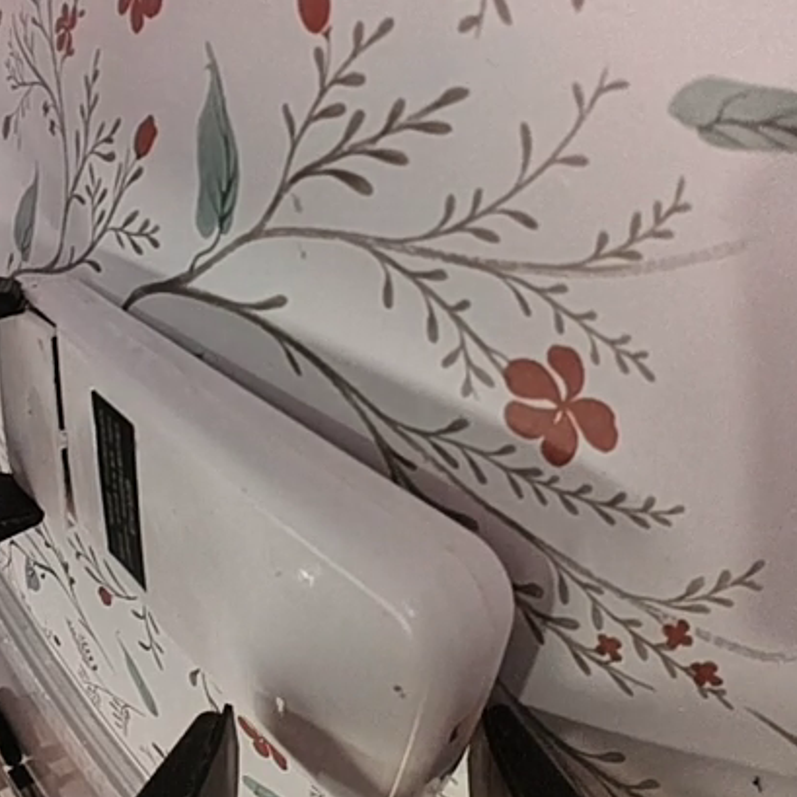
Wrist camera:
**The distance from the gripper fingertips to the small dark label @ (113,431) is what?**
Roughly 6.4 cm.

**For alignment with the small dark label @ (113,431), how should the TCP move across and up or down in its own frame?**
Left by 4.1 cm, up by 3.6 cm.

